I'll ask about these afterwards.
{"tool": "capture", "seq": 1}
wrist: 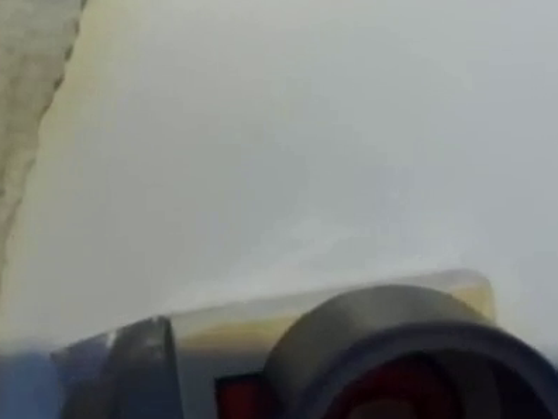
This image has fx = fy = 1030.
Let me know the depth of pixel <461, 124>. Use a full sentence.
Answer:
The estimated depth of pixel <461, 124> from the camera is 183 mm.
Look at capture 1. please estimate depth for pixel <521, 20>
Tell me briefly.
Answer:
Along the camera's viewing axis, pixel <521, 20> is 182 mm out.
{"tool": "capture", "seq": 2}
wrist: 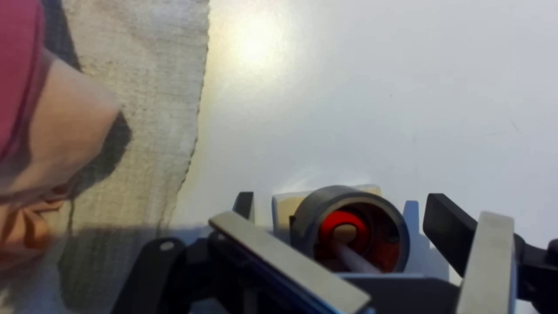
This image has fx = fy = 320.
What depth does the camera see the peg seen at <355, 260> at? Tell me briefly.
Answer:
The peg seen at <355, 260> sits 138 mm from the camera.
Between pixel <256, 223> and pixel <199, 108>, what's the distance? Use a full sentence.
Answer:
The vector from pixel <256, 223> to pixel <199, 108> has a length of 64 mm.
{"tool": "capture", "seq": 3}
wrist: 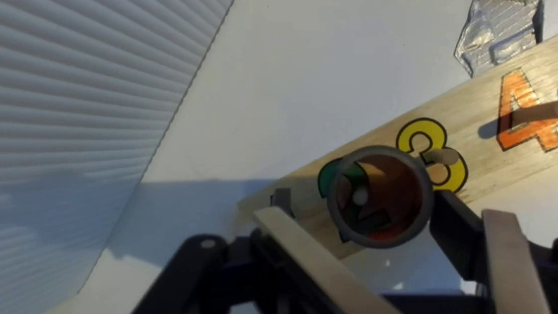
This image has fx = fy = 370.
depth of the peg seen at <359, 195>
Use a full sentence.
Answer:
In this image, the depth of the peg seen at <359, 195> is roughly 167 mm.
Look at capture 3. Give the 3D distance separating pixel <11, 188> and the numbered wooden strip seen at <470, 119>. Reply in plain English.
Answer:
Straight-line distance, pixel <11, 188> to the numbered wooden strip seen at <470, 119>: 203 mm.
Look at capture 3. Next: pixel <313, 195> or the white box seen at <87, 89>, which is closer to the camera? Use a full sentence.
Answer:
From the camera's viewpoint, the closer of pixel <313, 195> and the white box seen at <87, 89> is the white box seen at <87, 89>.
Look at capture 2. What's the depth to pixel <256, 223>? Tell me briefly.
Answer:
In camera coordinates, pixel <256, 223> has a depth of 163 mm.
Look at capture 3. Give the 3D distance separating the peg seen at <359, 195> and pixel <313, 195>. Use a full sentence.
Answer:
The distance from the peg seen at <359, 195> to pixel <313, 195> is 37 mm.
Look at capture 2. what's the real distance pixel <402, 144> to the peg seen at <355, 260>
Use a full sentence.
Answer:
Between pixel <402, 144> and the peg seen at <355, 260>, the distance is 71 mm.
